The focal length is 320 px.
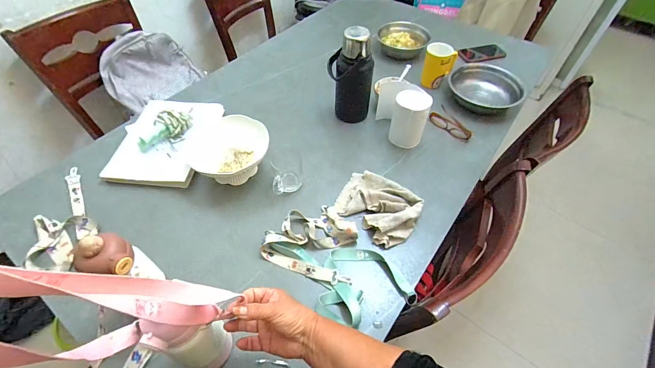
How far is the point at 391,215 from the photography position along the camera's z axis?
68.0 centimetres

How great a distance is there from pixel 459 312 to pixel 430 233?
1.04m

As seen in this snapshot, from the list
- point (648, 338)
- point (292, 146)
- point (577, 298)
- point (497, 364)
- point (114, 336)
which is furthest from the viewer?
point (497, 364)

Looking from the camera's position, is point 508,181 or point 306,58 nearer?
point 508,181

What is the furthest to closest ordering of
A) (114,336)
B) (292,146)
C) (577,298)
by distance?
(577,298) > (292,146) > (114,336)

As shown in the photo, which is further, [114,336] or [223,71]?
[223,71]

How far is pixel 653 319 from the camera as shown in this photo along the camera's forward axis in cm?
110.6

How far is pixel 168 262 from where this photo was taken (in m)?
0.67

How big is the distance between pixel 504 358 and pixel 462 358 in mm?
175

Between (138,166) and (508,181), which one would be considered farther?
(138,166)

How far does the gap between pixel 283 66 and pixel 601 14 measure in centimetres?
146.3

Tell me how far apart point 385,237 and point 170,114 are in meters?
0.61

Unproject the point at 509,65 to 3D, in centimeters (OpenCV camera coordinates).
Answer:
(58.7, -38.1, 104.6)

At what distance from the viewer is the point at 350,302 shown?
587 mm

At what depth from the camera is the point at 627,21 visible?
2.07 m

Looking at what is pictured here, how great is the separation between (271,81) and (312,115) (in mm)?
222

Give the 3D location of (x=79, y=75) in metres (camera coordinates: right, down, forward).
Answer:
(-0.900, -0.395, 1.177)

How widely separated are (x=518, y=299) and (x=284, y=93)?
1.28 metres

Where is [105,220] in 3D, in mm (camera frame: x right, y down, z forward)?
(-494, 81, 722)

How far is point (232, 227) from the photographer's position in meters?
0.73

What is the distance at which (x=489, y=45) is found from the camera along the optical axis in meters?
1.14

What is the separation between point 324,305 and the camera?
60.7 centimetres

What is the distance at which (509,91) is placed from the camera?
920 millimetres
